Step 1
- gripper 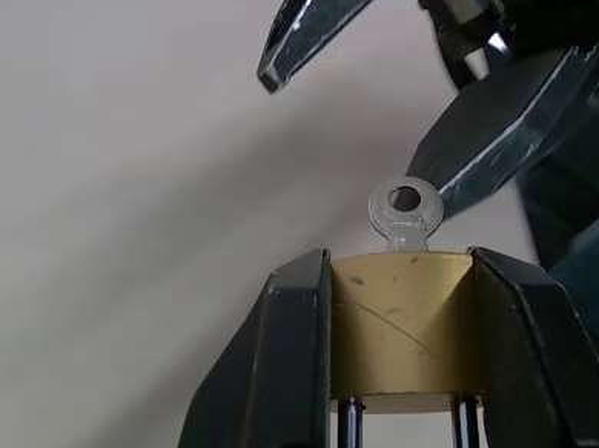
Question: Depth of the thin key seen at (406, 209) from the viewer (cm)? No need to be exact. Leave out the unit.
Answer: 10

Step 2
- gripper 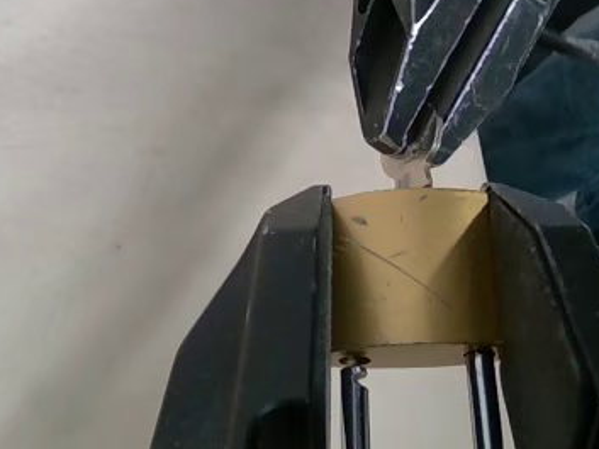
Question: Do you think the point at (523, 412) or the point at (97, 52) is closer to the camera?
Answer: point at (523, 412)

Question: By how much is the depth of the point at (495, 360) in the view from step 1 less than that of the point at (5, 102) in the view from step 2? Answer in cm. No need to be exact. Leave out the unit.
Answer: 15

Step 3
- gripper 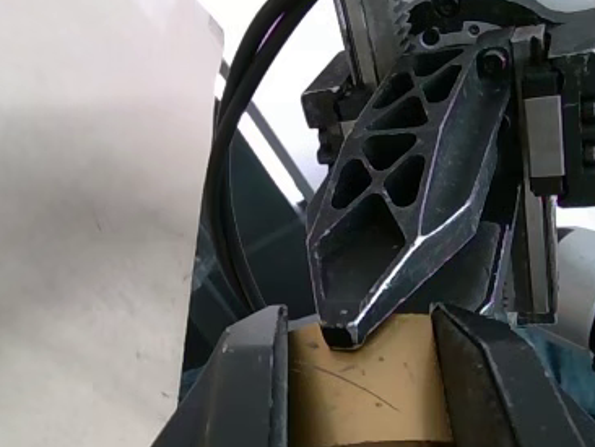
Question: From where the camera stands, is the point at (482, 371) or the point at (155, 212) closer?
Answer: point at (482, 371)

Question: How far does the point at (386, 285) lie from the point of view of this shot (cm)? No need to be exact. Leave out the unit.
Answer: 10

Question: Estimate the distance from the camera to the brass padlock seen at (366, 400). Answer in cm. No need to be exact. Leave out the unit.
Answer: 8

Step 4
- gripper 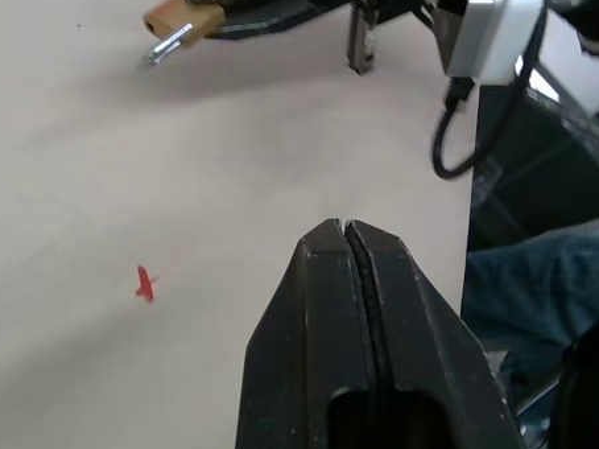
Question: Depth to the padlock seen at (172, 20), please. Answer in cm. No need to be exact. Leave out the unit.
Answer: 20

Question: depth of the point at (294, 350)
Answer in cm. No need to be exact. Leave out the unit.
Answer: 6

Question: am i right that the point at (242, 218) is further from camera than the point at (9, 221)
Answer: Yes

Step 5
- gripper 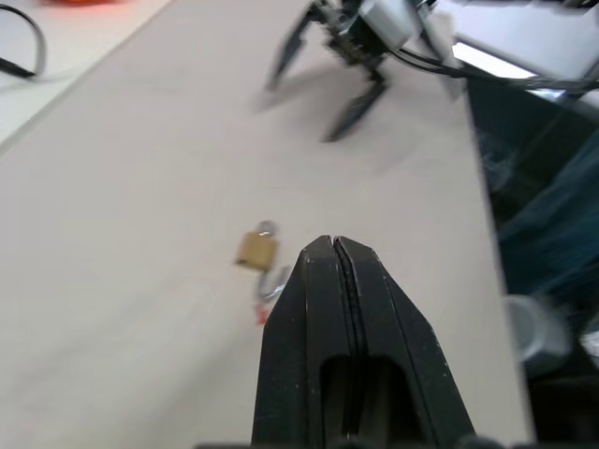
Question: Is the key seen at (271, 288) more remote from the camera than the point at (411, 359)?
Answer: Yes

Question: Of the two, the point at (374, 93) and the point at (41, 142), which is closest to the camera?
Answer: point at (41, 142)

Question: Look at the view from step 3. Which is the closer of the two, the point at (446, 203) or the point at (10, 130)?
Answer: point at (446, 203)

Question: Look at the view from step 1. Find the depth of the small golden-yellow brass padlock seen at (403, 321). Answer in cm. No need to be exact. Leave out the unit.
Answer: 9

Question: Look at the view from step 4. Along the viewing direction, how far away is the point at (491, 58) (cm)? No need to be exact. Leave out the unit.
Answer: 20

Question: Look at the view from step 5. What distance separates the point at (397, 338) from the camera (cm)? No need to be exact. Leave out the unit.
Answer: 6

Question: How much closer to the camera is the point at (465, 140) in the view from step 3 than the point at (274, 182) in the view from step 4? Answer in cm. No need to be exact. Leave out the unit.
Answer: 16

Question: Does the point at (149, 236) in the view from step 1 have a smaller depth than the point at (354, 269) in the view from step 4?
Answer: No

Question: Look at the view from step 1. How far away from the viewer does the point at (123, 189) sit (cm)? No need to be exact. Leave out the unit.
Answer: 25

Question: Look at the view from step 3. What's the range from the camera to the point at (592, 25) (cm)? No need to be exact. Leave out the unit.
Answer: 14

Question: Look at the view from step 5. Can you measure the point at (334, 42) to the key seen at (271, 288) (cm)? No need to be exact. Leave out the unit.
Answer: 21

